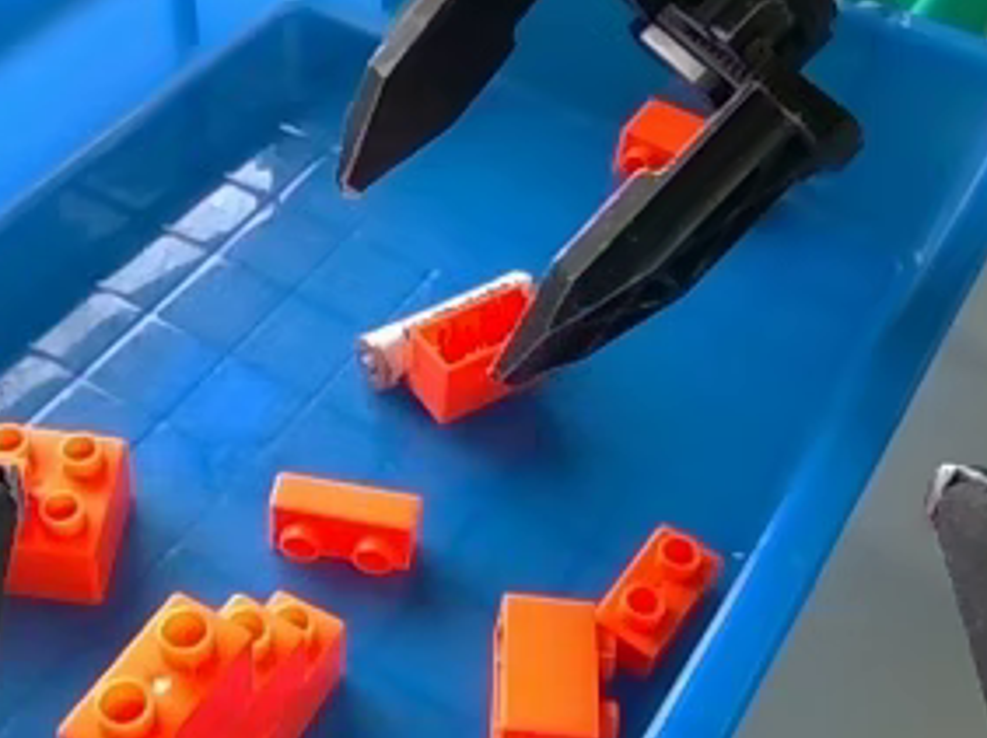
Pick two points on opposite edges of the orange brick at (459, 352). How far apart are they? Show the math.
Real span ~ 2.4 cm
Edge pixels: (440, 306), (482, 406)
Span in the image = sqrt((482 - 440)**2 + (406 - 306)**2) = 108 px
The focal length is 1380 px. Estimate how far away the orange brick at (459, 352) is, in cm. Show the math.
Depth = focal length * real span / span in the image = 1380 * 2.4 / 108 = 30.7 cm
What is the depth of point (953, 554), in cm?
9.5
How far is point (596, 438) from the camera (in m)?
0.306
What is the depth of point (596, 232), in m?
0.262
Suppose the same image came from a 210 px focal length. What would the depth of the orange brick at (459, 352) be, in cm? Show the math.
Depth = focal length * real span / span in the image = 210 * 2.4 / 108 = 4.7 cm
